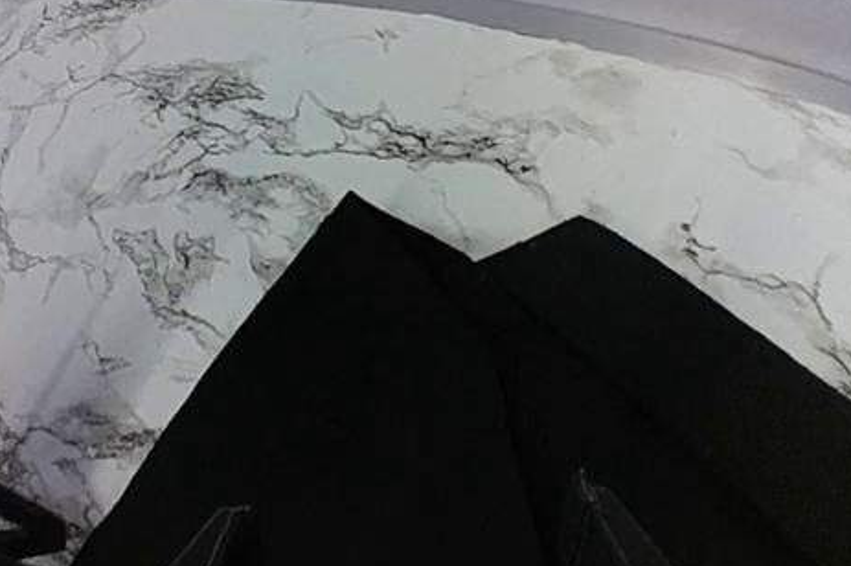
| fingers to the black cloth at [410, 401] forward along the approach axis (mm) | 95 |
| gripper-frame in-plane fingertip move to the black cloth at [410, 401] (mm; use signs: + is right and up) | 6, -56 |
